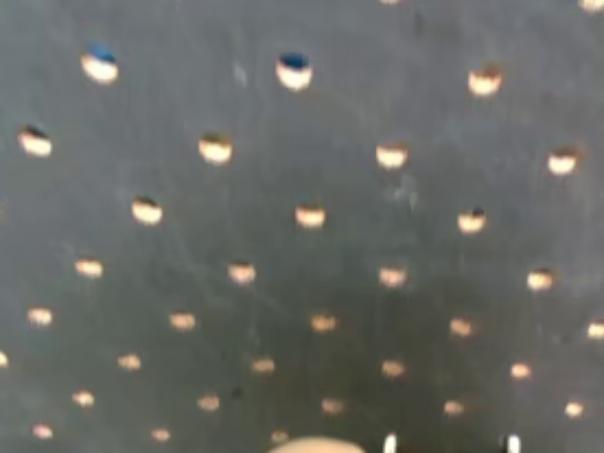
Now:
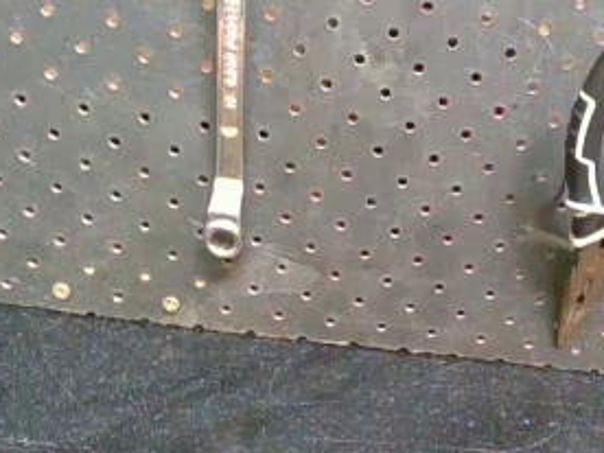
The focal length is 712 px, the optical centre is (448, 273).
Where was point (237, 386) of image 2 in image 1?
out of view
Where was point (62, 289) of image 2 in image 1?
out of view
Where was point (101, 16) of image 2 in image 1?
out of view
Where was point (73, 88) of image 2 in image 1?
out of view
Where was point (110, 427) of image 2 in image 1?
out of view
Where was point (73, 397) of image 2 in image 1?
out of view
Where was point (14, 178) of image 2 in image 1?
out of view
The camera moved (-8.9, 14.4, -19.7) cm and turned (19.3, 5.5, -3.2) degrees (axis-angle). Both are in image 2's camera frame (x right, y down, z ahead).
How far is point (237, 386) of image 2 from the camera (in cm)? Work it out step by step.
In image 1: out of view, so can't triangulate
Depth ≈ 32.7 cm
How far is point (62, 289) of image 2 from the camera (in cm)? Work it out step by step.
In image 1: out of view, so can't triangulate
Depth ≈ 34.8 cm
